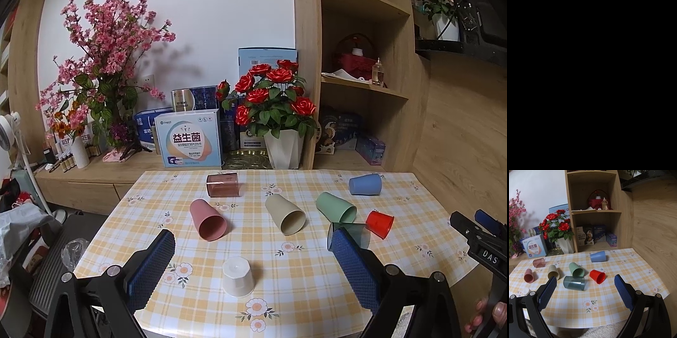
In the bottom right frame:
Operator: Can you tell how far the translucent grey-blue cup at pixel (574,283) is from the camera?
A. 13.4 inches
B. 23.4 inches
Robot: A
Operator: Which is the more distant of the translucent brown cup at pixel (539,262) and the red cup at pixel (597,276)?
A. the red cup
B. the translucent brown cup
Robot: B
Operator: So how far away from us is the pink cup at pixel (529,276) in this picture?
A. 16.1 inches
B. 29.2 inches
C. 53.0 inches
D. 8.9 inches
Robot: A
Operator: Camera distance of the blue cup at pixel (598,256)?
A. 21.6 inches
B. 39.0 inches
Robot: A
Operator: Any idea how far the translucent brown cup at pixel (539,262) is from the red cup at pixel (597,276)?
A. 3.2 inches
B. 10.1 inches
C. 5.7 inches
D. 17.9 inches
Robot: D
